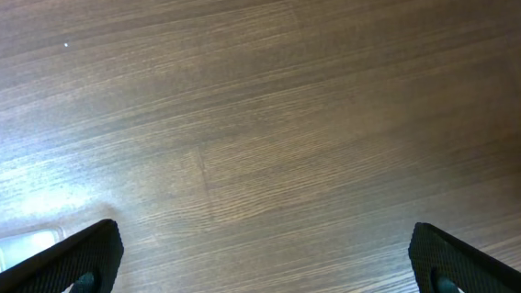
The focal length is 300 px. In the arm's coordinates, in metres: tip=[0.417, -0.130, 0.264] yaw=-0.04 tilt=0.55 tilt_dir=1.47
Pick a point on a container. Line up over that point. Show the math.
Container: pixel (12, 246)
Spot straight below the gripper: (258, 181)
Error right in the image ≈ -0.299 m
Error up in the image ≈ -0.082 m
Image right, in the arm's axes = (cos(yaw), sin(yaw)) = (cos(-0.04), sin(-0.04)) = (0.999, -0.040)
Image up, in the arm's axes = (-sin(yaw), cos(yaw)) = (0.040, 0.999)
Move = error right × image right + error up × image up = -0.299 × (0.999, -0.040) + (-0.082) × (0.040, 0.999) = (-0.302, -0.070) m
Goal = tip + move = (0.417, -0.130) + (-0.302, -0.070) = (0.115, -0.200) m
Length of the move = √((-0.302)² + (-0.070)²) = 0.310 m
Lined up before the move (within 0.02 m)? 0.310 ≥ 0.02, so no
